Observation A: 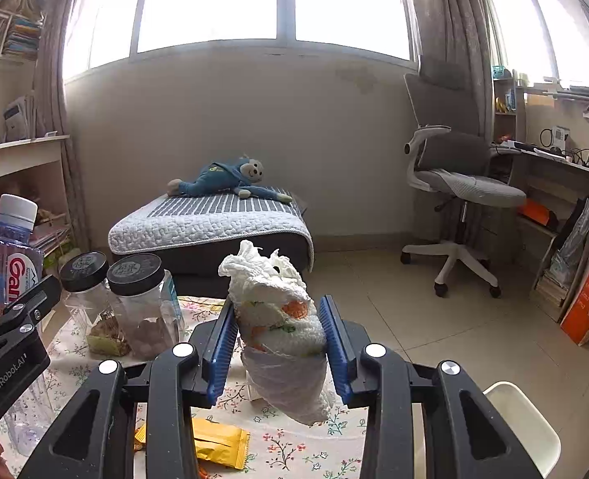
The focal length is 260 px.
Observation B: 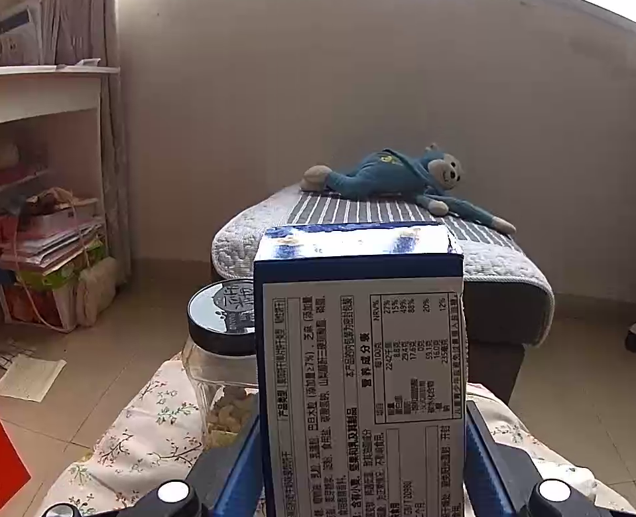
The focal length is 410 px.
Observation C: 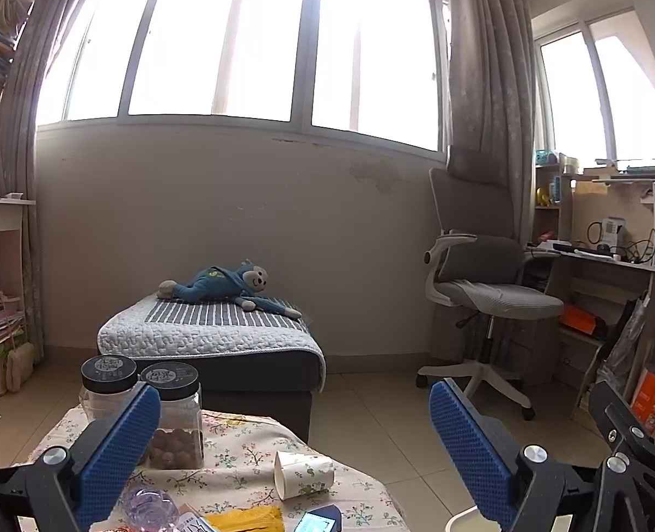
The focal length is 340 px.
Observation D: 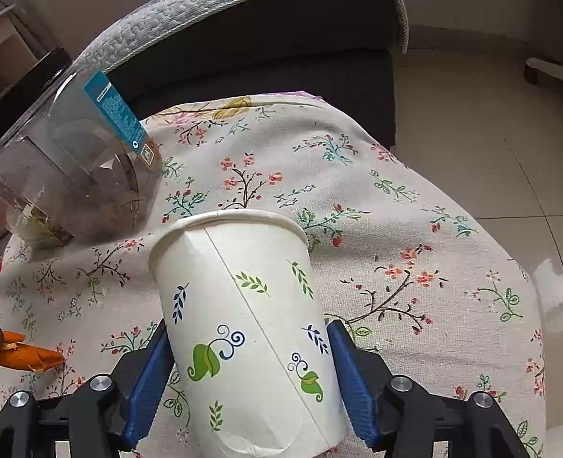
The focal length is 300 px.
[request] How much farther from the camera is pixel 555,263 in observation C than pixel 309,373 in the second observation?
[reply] 1292 mm.
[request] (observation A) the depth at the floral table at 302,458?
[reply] Roughly 220 mm.
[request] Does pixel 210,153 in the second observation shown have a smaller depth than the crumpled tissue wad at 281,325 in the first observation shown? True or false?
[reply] False.
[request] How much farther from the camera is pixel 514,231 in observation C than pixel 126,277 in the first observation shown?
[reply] 1211 mm.
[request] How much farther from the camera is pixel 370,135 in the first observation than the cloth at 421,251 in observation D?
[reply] 1032 mm.
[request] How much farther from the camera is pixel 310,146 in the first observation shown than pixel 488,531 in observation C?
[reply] 777 mm.
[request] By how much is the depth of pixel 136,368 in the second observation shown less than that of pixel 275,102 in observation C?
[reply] 410 mm.
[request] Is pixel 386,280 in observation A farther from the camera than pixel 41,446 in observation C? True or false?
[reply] True.
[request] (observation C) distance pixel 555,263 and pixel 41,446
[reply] Roughly 1963 mm.
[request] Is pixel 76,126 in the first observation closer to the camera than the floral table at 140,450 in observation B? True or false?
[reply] False.
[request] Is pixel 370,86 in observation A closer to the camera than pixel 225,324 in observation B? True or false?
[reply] False.
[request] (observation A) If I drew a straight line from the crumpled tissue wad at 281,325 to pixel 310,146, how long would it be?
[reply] Roughly 1184 mm.
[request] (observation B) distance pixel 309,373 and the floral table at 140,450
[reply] Roughly 375 mm.
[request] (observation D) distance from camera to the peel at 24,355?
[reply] Roughly 138 mm.
